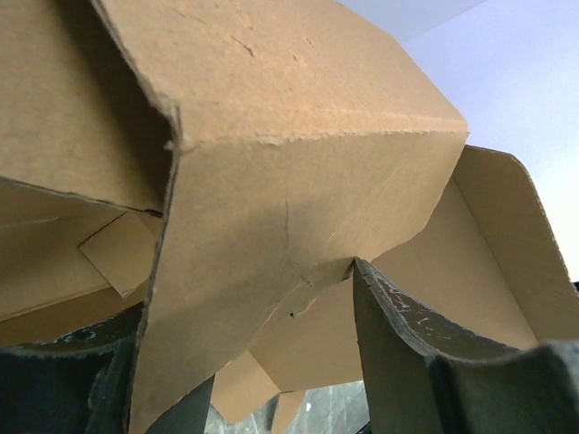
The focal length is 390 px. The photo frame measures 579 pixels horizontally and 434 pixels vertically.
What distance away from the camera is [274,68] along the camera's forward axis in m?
0.09

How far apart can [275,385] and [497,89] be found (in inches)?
28.17

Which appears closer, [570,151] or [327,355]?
[327,355]

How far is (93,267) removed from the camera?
12.35 inches

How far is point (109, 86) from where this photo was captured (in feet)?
0.22

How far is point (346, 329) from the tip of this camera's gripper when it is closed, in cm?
22.0

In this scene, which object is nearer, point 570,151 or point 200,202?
point 200,202

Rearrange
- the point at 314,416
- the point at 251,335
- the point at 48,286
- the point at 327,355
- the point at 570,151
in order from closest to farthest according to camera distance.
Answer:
the point at 251,335 → the point at 48,286 → the point at 327,355 → the point at 314,416 → the point at 570,151

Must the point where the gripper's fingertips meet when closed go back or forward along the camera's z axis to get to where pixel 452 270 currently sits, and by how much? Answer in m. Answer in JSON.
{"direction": "forward", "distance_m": 0.109}

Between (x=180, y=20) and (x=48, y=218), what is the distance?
273mm

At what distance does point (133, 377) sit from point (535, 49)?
0.91m

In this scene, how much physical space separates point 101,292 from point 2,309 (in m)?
0.07

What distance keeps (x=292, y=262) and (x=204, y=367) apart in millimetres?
34

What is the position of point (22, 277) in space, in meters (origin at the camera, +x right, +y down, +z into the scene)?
(-0.186, 0.042, 0.277)

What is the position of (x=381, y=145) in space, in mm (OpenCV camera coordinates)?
(25, -19, 104)

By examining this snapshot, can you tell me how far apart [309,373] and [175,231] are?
0.37m

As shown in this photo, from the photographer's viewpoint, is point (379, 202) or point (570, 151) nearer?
point (379, 202)

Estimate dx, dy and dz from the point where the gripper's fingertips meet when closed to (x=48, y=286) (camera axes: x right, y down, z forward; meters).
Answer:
(-0.176, 0.032, 0.140)

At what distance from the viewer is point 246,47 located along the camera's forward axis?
0.09 m

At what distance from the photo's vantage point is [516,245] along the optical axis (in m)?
0.21

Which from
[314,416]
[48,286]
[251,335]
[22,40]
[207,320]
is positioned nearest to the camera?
[22,40]

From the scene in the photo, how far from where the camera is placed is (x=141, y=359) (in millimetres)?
70

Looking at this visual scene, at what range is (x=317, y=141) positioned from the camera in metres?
0.08

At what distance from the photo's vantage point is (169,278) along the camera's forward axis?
0.07 meters

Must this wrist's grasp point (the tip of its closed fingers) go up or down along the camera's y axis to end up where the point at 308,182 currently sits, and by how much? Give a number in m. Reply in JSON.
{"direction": "up", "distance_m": 0.026}

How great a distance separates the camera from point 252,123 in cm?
6.7

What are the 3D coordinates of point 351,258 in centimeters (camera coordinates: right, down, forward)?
(2.2, 1.5, 13.8)
